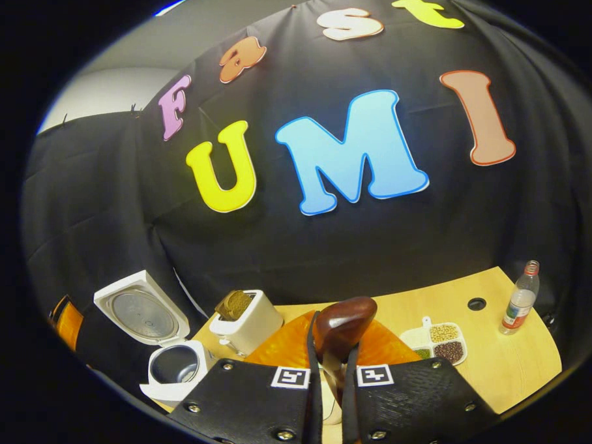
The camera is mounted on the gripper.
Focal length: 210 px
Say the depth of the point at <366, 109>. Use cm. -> Maybe 40.1cm.
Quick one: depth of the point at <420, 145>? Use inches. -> Estimated at 14.8in.
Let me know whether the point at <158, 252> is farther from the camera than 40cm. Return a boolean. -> true
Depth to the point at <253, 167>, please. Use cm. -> It's 58.9cm away.
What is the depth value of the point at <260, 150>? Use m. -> Approximately 0.563m.
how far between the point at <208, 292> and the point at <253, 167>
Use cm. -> That's roughly 67.4cm.
